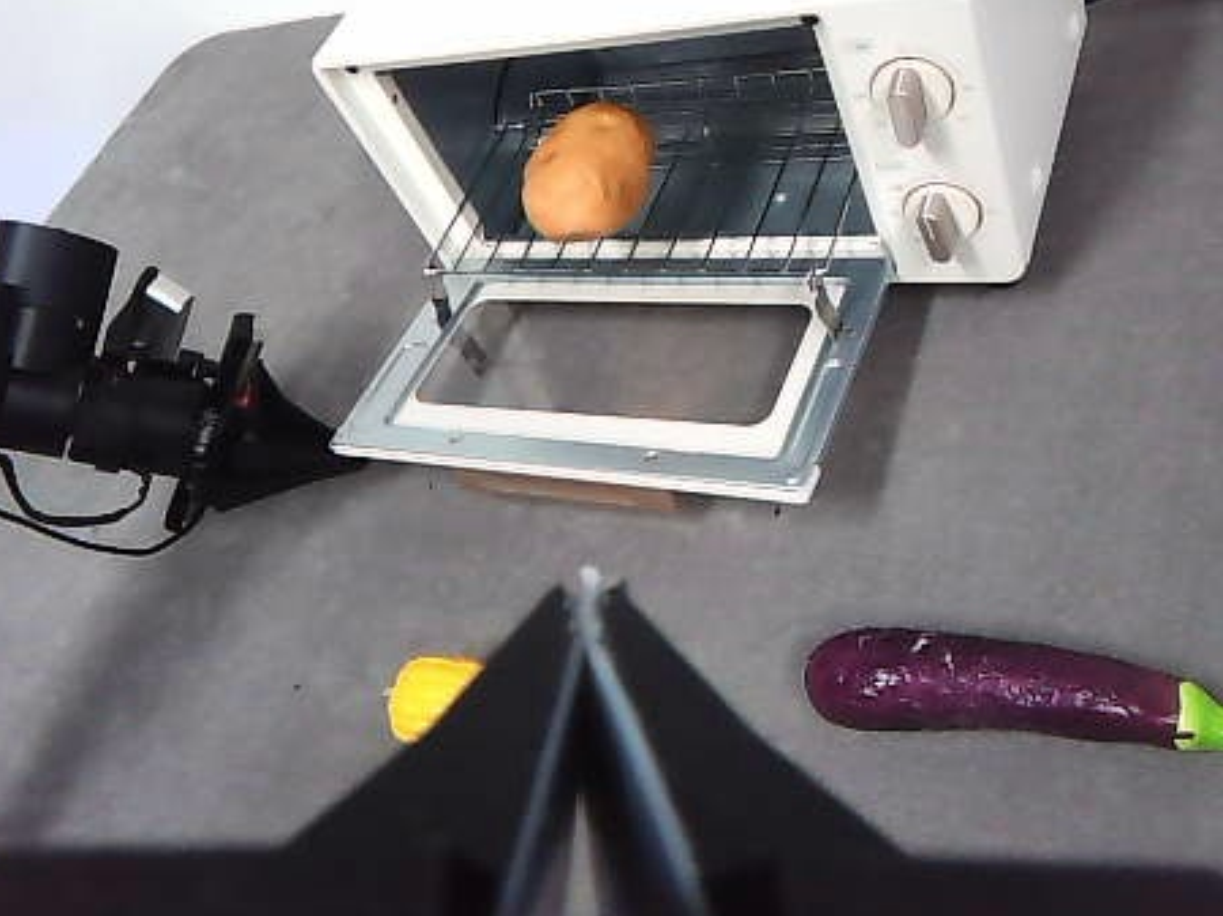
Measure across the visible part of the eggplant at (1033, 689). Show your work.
Physical size: about 3.2 cm
Endpoints: (1031, 728), (1036, 644)
Apparent size = sqrt((1036 - 1031)^2 + (728 - 644)^2) = 84 px
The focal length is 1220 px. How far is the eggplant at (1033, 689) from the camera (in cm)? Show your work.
Distance = focal length * physical size / apparent size = 1220 * 3.2 / 84 = 46.5 cm
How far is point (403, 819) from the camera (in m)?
0.082
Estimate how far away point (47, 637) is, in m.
0.750
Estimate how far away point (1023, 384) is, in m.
0.611
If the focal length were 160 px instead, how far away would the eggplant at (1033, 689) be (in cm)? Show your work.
Distance = focal length * physical size / apparent size = 160 * 3.2 / 84 = 6.1 cm
